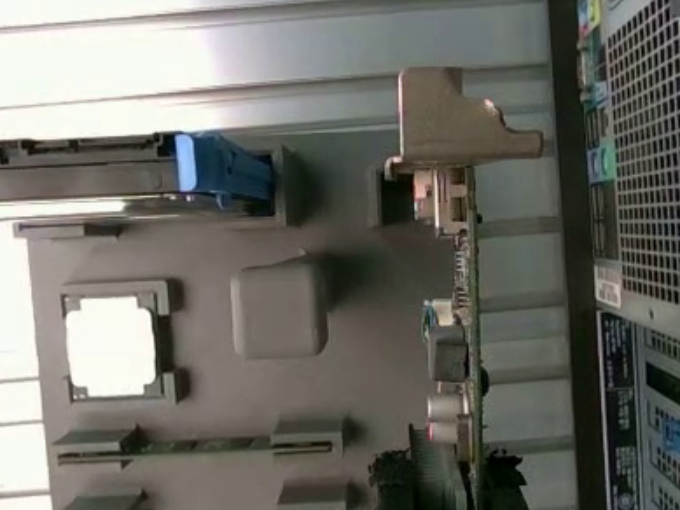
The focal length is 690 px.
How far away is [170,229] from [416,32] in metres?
0.163

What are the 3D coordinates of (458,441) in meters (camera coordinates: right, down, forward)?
(0.026, 0.040, 0.146)

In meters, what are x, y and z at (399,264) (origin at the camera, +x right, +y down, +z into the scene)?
(0.031, 0.005, 0.358)

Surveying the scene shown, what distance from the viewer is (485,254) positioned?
0.359 meters

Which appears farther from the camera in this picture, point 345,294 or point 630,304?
point 345,294

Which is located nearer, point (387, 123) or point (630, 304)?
point (630, 304)

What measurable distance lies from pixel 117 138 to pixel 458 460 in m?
0.140

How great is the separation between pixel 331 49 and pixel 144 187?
179 millimetres

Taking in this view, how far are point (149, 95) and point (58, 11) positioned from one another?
63 millimetres

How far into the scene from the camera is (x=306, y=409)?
14.35 inches

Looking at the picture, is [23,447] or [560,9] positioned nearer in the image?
[560,9]

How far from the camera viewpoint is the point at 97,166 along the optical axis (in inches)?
8.43

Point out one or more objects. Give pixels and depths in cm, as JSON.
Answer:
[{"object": "square silver processor chip", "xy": [114, 344], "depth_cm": 35.5}, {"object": "narrow long green memory stick", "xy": [200, 444], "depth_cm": 36.2}, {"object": "grey moulded fixture plate", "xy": [359, 376], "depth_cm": 36.2}, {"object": "open grey-and-black computer case", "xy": [672, 203], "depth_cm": 23.7}]

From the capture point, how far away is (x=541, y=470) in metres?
0.361

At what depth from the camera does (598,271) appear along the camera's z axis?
1.085 ft

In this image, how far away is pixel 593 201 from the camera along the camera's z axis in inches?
12.94

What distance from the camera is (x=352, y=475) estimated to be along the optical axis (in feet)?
1.193

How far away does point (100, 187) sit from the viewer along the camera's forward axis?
0.215m
